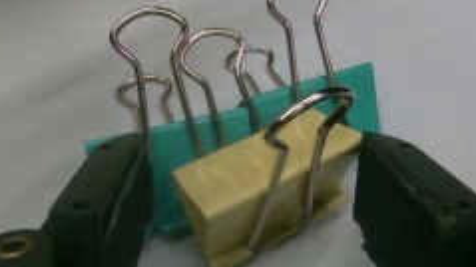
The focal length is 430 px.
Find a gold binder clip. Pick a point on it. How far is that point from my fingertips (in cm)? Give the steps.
Where the fingertips would meet: pixel (246, 168), depth ≈ 11.4 cm
Gold binder clip: pixel (263, 184), depth ≈ 8.6 cm
Forward = object depth - fingertip depth = 8.6 - 11.4 = -2.8 cm
Right of the fingertips ≈ 0.1 cm
Down from the fingertips ≈ 0.1 cm
Distance = √(forward² + right² + down²) = √((-2.8)² + 0.1² + 0.1²) = 2.8 cm
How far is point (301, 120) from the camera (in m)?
0.096
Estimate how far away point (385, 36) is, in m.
0.167
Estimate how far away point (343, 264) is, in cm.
11.6
